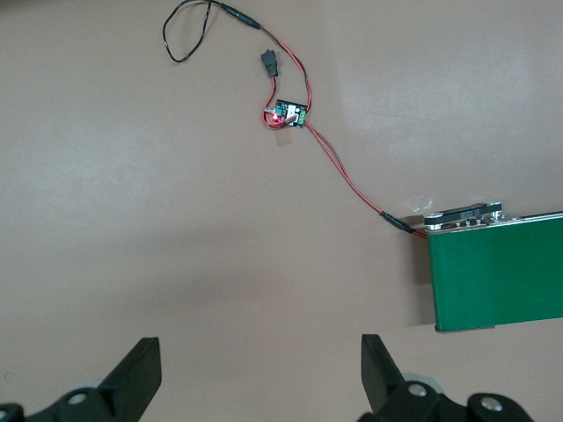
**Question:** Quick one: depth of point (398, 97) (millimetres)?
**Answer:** Somewhere near 525 mm.

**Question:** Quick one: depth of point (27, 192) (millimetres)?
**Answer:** Point (27, 192) sits about 589 mm away.

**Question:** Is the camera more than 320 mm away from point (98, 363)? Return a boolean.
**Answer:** True

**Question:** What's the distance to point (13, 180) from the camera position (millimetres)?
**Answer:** The depth is 588 mm.

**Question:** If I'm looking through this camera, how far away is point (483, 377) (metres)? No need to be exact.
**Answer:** I'd say 0.58 m.

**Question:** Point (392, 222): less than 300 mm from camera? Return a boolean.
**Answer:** False

